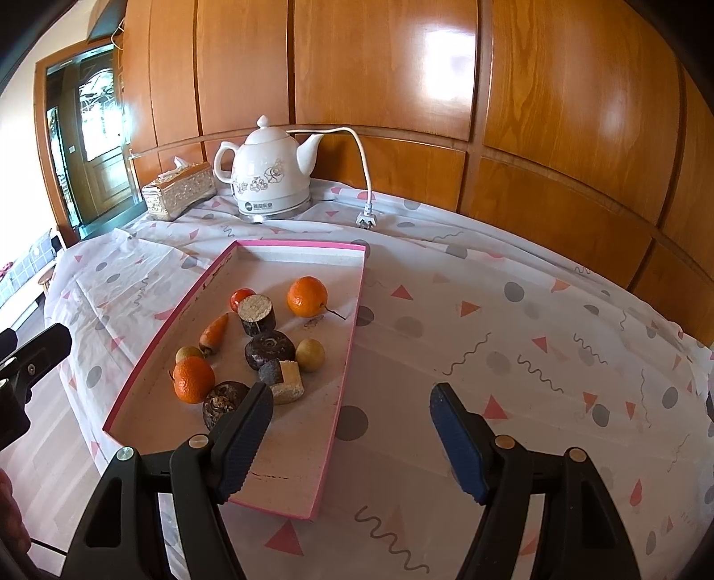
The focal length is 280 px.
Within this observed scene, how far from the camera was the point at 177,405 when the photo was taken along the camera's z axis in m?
0.186

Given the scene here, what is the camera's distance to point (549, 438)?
0.579ft

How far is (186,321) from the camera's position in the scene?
25.6cm

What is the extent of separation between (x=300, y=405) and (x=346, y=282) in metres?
0.161

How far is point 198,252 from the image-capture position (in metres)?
0.389

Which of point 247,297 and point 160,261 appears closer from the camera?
point 247,297

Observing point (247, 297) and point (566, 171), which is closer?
point (247, 297)

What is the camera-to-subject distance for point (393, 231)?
0.440 m

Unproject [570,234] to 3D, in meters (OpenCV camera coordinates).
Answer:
(0.366, -0.104, 0.362)

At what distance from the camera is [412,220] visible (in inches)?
18.45

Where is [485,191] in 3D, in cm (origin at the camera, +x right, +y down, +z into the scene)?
(21.9, -17.2, 41.5)

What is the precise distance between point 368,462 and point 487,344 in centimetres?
17.5

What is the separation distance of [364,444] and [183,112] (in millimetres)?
998

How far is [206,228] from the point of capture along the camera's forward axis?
1.460 feet

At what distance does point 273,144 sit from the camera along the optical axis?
41.5 centimetres

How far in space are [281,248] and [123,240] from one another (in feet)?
1.512

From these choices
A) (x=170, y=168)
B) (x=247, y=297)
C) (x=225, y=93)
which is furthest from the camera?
(x=170, y=168)

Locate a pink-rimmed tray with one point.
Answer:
[346,340]

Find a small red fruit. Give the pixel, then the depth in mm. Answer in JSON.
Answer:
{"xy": [240, 297], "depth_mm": 264}
